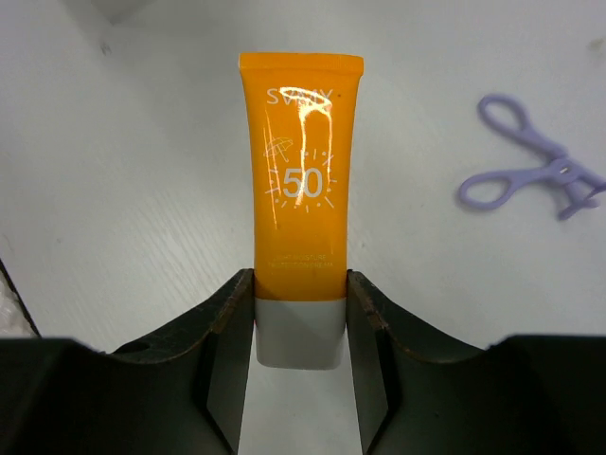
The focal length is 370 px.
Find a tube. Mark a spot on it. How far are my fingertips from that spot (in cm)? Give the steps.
Where the fingertips would meet: at (299, 278), depth: about 14.9 cm
Tube: at (299, 95), depth: about 13.2 cm
Ahead = object depth - fingertip depth = 13.2 - 14.9 = -1.7 cm
Right of the fingertips: about 0.0 cm
Down from the fingertips: about -6.7 cm
Distance = sqrt(ahead^2 + right^2 + down^2) = sqrt((-1.7)^2 + 0.0^2 + (-6.7)^2) = 6.9 cm
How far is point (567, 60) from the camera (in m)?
0.263
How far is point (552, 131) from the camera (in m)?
0.257
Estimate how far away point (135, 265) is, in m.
0.253
